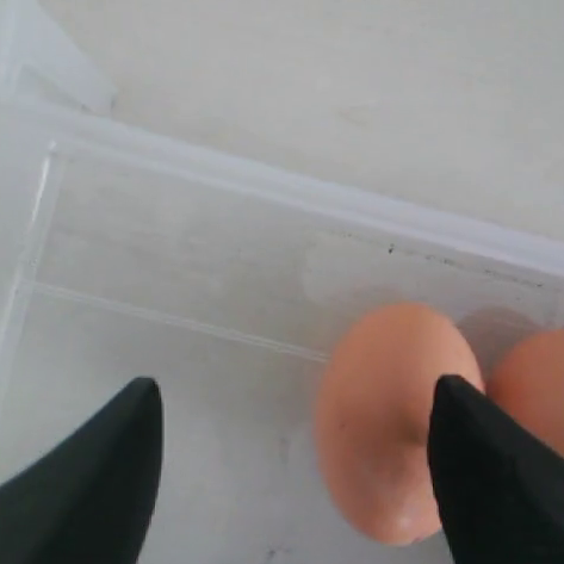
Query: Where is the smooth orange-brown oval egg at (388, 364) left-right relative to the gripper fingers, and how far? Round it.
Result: 2 centimetres right.
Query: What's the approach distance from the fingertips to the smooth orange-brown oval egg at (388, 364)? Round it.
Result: 2 centimetres more.
